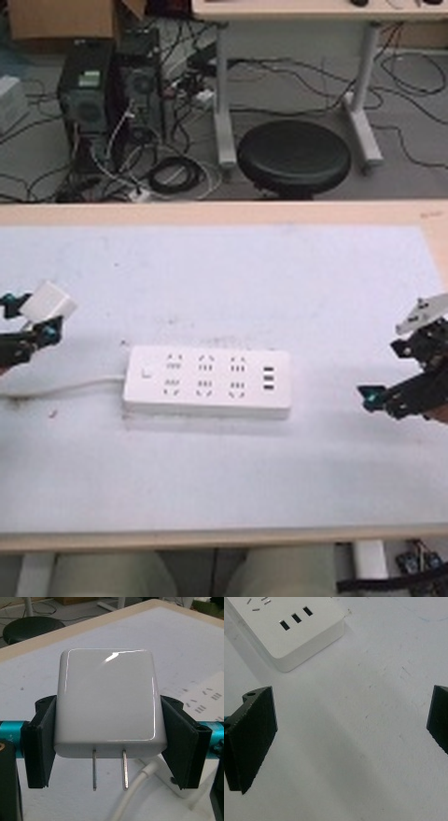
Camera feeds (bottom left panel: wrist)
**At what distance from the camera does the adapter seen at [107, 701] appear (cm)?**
approx. 9.5 cm

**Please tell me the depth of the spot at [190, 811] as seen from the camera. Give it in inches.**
approx. 8.4 in

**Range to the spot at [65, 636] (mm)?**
approx. 453 mm

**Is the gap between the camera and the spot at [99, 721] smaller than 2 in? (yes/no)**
no

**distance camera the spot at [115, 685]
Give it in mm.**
approx. 100 mm

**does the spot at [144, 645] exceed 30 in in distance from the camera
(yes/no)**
no

